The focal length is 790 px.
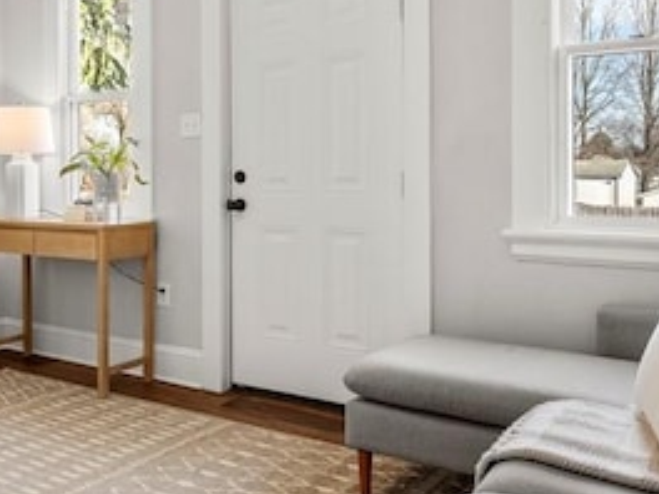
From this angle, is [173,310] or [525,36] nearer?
[525,36]

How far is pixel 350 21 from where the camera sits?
11.0 ft

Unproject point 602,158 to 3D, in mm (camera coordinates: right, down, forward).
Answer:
(946, -326, 2964)

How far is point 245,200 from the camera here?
365 centimetres

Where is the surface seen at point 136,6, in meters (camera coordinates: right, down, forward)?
(-0.98, -1.22, 3.78)

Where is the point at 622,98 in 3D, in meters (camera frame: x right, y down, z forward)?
(1.00, -0.53, 2.92)

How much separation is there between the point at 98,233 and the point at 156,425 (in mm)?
908

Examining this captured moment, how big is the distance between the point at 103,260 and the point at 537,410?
83.8 inches

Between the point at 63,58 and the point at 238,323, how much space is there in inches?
70.5

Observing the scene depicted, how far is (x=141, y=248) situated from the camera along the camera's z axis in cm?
375

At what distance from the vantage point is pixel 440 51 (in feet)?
10.2

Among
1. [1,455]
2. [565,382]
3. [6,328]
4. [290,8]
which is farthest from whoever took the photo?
[6,328]

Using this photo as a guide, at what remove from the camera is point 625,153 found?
2932mm

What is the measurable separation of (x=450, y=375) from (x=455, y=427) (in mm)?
145

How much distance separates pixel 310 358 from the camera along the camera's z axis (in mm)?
3581

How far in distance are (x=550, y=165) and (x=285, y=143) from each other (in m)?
1.14

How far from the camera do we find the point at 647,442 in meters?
1.78

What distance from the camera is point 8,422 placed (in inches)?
124

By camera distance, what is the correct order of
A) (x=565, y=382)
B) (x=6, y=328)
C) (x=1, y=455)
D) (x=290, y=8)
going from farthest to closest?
1. (x=6, y=328)
2. (x=290, y=8)
3. (x=1, y=455)
4. (x=565, y=382)

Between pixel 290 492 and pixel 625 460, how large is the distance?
121 centimetres

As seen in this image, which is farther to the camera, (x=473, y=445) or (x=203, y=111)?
(x=203, y=111)

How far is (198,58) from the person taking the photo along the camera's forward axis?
144 inches
